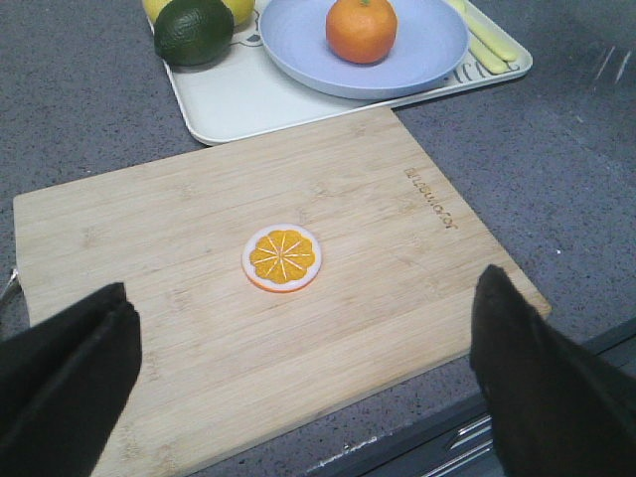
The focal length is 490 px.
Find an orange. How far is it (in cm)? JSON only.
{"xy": [361, 27], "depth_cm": 48.2}
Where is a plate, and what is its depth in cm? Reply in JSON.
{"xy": [431, 40], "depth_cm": 56.4}
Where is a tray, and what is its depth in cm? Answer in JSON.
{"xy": [241, 98], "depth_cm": 48.8}
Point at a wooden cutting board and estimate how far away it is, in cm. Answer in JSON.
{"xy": [245, 363], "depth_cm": 30.3}
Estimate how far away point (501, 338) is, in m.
0.093
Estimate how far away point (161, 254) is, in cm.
35.0
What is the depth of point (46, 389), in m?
0.072
